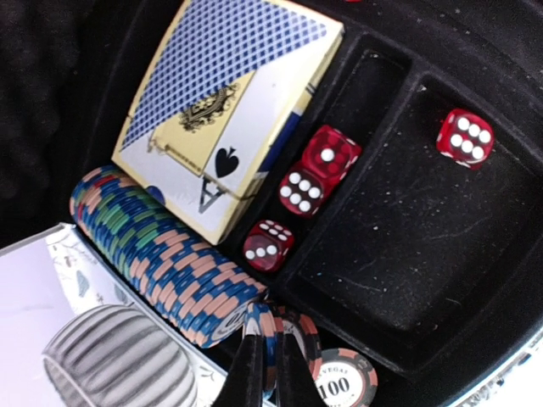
In the real scene, the point at (515,249) and the point at (355,197) are separated by 70 mm, point to point.
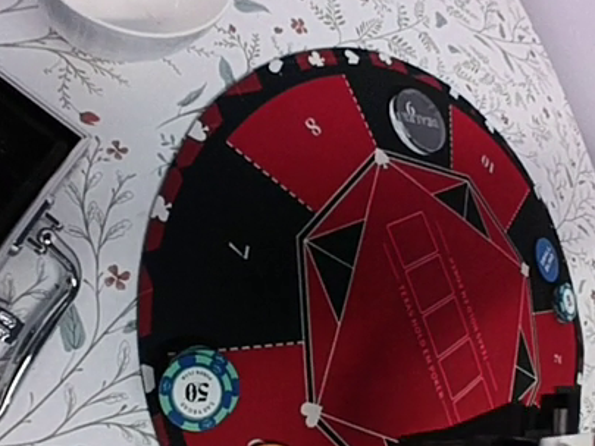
In the real scene, the point at (413,385) and the point at (268,330) are separated by 125 mm, point to point.
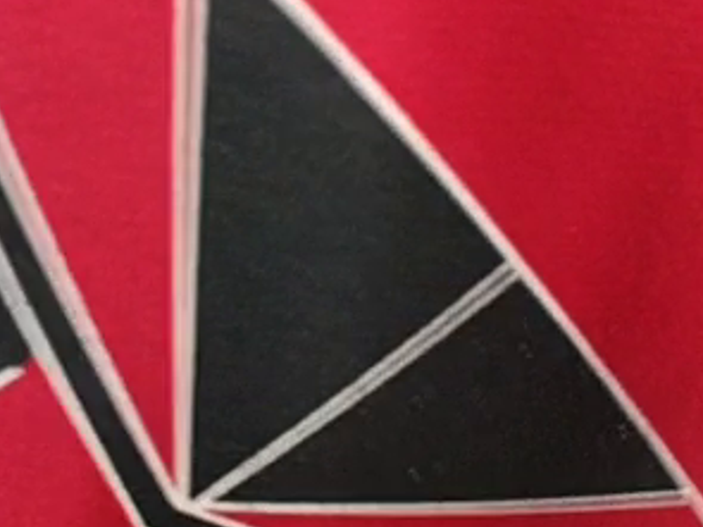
In the real scene, the point at (168,287) and the point at (616,354) are separated by 45 mm, point to point.
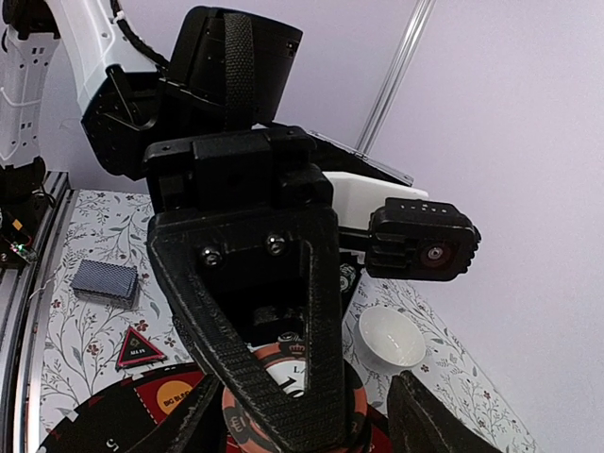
In the real scene, the point at (353,69) and the point at (59,251) are separated by 739 mm, point to point.
